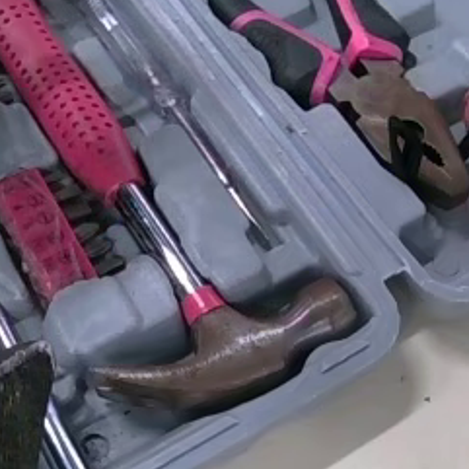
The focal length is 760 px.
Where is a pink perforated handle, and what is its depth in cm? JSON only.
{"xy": [63, 98], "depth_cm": 25.1}
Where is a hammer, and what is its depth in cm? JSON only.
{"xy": [240, 359], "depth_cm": 20.9}
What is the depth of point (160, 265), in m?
0.23
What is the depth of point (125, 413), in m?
0.21
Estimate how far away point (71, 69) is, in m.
0.26
